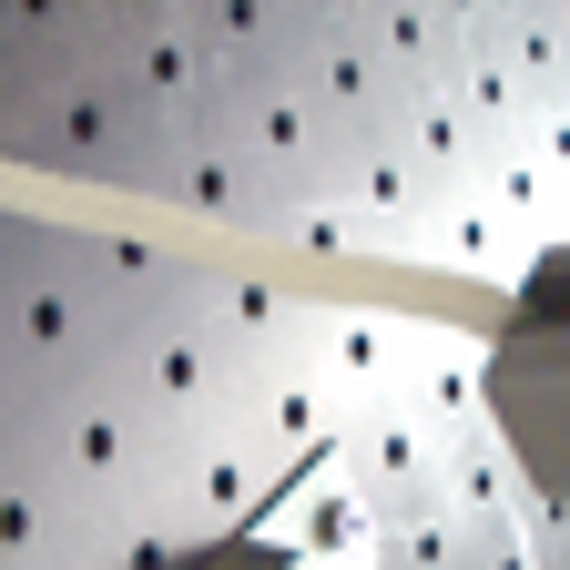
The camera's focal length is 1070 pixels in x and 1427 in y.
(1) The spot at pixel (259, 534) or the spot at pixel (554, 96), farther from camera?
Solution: the spot at pixel (554, 96)
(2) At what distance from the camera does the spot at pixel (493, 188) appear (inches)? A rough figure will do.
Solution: 12 in
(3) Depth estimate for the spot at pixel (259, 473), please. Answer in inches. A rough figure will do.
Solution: 11 in
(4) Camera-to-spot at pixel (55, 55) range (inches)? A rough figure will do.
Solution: 9 in
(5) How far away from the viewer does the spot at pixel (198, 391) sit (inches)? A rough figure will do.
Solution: 10 in
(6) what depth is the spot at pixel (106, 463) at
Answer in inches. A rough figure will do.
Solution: 10 in
